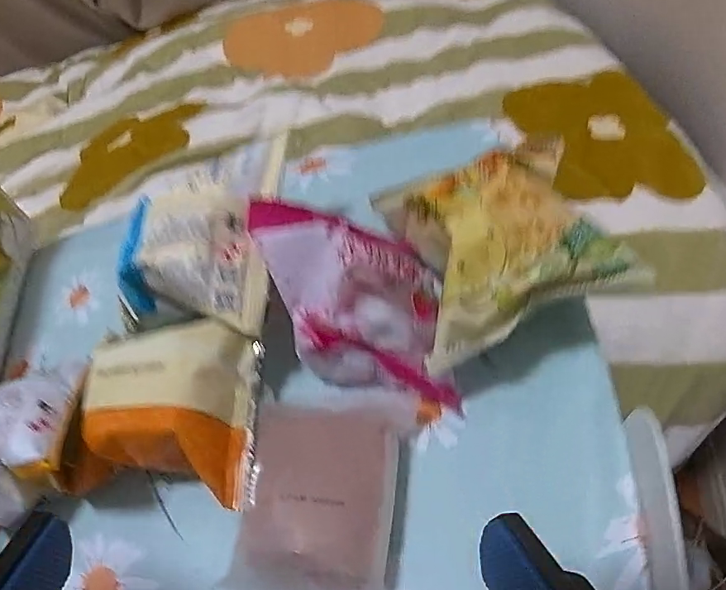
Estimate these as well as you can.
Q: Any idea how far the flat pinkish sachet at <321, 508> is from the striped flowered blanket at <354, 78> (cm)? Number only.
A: 66.1
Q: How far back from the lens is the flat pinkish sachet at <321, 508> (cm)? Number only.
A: 18.4
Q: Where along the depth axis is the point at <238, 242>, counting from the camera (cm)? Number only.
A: 23.2
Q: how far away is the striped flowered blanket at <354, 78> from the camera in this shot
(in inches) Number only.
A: 27.8
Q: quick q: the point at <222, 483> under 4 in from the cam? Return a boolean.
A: false
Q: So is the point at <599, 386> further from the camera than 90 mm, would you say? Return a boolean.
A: true
